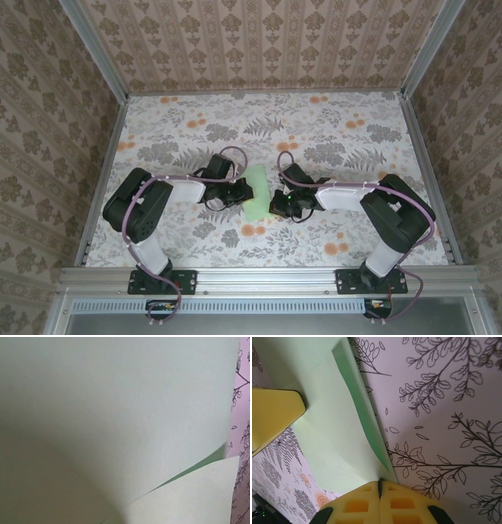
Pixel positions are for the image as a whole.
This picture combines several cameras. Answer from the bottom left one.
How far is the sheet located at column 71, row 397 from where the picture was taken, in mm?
66 millimeters
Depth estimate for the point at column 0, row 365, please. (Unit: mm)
54 millimeters
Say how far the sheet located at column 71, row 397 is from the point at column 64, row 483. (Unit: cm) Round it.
2 centimeters
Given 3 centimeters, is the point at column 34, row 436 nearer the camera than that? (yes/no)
no
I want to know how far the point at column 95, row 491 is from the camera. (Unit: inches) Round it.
3 inches
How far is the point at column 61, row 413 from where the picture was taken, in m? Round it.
0.07 meters
